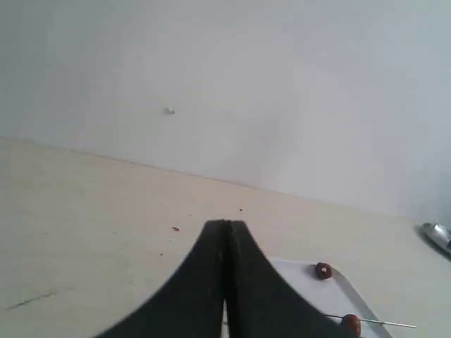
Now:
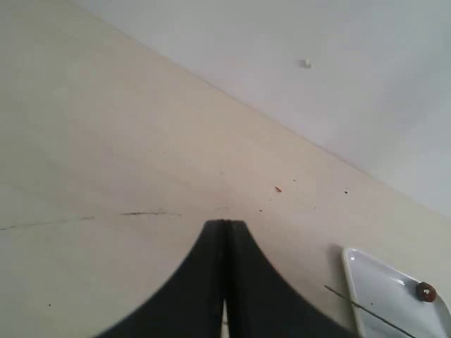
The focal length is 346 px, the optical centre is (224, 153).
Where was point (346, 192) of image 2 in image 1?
[241, 210]
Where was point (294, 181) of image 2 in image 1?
[189, 216]
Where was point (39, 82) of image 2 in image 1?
out of view
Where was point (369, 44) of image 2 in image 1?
[213, 82]
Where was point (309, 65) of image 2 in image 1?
[172, 111]
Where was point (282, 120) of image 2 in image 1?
[166, 165]
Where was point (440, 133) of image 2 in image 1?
[295, 136]
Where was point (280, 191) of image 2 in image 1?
[177, 230]
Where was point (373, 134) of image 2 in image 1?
[246, 153]
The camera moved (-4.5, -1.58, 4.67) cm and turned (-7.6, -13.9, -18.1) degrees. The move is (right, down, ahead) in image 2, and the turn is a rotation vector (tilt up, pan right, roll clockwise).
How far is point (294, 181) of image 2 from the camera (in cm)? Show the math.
In image 1: (189, 216)
Lens distortion: small
Corrected for the turn = (189, 216) rotated by (7.6, 13.9, 18.1) degrees = (262, 169)
Disparity in x = 262 - 294 = -32 px
Pixels from centre = 262 - 224 = 38 px
Depth = (focal length * move right - pixels from centre * move ahead) / disparity = (346 * (-4.5) - 38 * 4.67) / (-32) = (-1557 - 177.46) / (-32) = -1734.46 / (-32) = 54.2 cm
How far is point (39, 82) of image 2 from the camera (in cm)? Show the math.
In image 1: out of view, so can't triangulate
Estimated depth ≈ 40.5 cm
